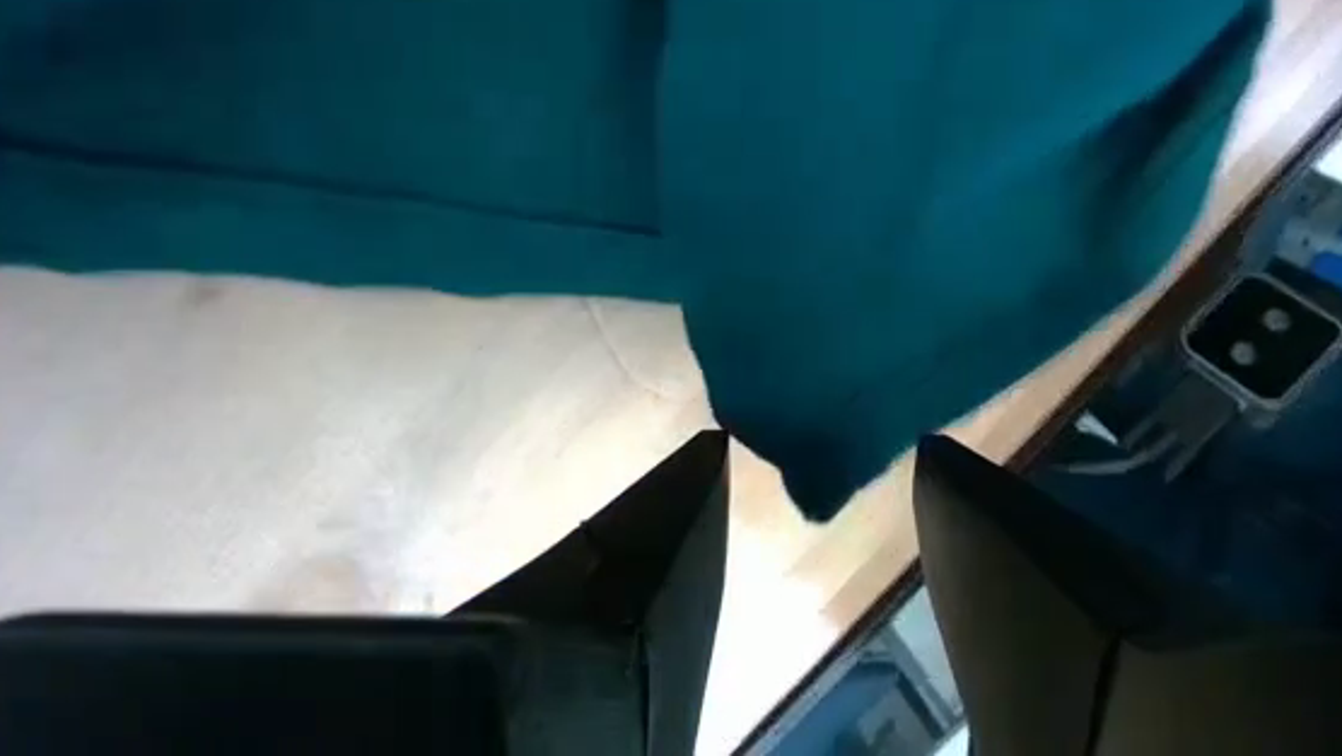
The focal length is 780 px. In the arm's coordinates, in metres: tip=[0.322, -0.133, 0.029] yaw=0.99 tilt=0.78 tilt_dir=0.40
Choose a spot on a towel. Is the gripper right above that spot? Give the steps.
Towel: pixel (800, 462)
Where the gripper would land: (695, 352)
Error right in the image: about 0.010 m
Error up in the image: about -0.022 m
Image right, in the arm's axes = (cos(yaw), sin(yaw)) = (cos(0.99), sin(0.99)) = (0.549, 0.836)
Image up, in the arm's axes = (-sin(yaw), cos(yaw)) = (-0.836, 0.549)
Move = error right * image right + error up * image up = 0.010 * (0.549, 0.836) + (-0.022) * (-0.836, 0.549) = (0.024, -0.004) m
Target = tip + move = (0.322, -0.133) + (0.024, -0.004) = (0.346, -0.137) m
Distance to move = sqrt(0.024^2 + (-0.004)^2) = 0.024 m
Lined up (within 0.02 m)? 0.024 >= 0.02, so no
